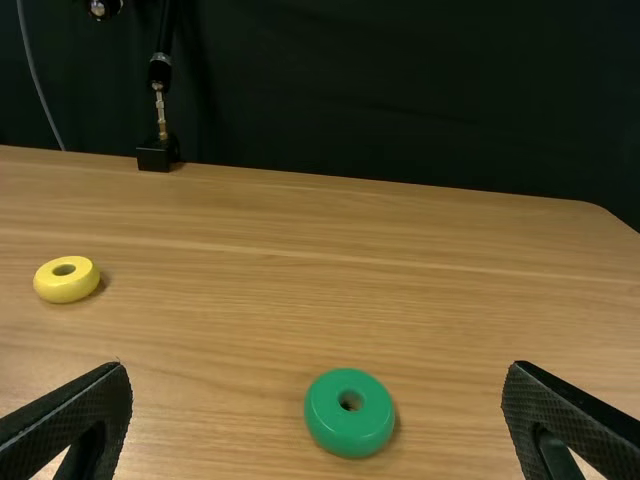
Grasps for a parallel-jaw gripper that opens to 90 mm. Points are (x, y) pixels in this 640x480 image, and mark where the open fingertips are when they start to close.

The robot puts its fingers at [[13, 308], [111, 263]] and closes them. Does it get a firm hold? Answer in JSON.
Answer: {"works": true}

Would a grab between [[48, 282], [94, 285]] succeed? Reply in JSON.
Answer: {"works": false, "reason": "too_narrow"}

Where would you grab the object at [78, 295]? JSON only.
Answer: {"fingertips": [[22, 298], [113, 273]]}

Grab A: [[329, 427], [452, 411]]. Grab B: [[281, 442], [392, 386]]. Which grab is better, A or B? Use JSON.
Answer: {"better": "B", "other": "finger_hits_object"}

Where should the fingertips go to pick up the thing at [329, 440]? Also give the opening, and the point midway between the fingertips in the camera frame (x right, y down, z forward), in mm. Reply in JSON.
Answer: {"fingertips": [[289, 401], [407, 436]], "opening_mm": 78, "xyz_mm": [22, 115, 251]}

